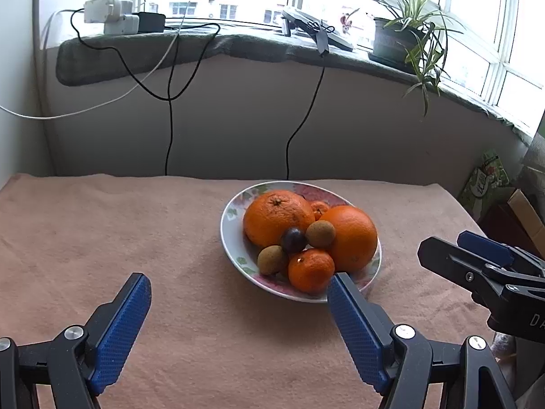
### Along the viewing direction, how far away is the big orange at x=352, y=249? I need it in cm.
About 23.3 centimetres from the camera.

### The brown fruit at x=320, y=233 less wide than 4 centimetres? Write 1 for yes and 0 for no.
1

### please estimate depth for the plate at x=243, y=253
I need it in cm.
Looks like 26.5 centimetres.

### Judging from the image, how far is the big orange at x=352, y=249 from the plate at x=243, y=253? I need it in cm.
About 10.4 centimetres, straight-line.

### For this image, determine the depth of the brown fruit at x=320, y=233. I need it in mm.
232 millimetres or so.

